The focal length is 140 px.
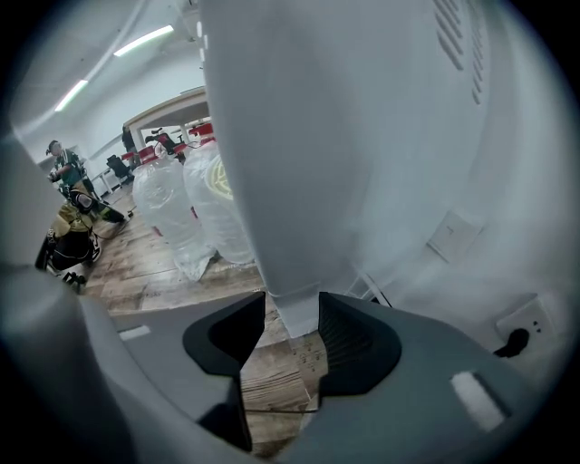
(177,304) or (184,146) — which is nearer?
(184,146)

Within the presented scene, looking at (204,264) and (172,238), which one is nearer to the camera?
(172,238)

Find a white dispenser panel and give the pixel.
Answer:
(299,136)

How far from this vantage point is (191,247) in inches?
20.41

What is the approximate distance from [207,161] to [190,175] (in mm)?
68

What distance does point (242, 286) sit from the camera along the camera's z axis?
481 millimetres

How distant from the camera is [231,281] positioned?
19.50 inches

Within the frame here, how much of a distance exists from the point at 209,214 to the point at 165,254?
481 mm

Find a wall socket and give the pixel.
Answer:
(535, 314)

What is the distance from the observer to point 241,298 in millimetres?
79

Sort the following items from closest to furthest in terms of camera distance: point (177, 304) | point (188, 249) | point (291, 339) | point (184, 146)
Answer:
point (184, 146) < point (291, 339) < point (177, 304) < point (188, 249)

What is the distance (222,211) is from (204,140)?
21.7cm

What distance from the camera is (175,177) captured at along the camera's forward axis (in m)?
0.38

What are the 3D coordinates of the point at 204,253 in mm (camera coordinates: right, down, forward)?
(-383, 112, 548)

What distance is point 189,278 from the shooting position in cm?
48.6

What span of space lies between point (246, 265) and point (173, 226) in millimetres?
330

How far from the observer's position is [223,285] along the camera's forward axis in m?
0.48

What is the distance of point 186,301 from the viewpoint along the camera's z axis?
0.42 metres

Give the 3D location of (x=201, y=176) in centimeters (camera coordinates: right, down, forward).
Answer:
(-24.7, -14.5, 33.0)
